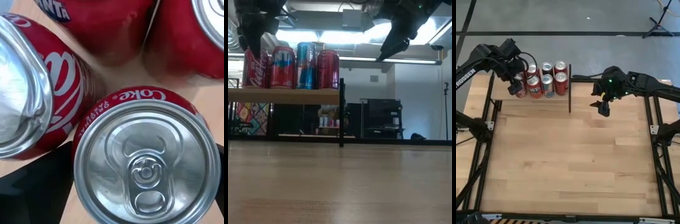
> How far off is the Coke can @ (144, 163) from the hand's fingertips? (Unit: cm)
Around 3.2 cm.
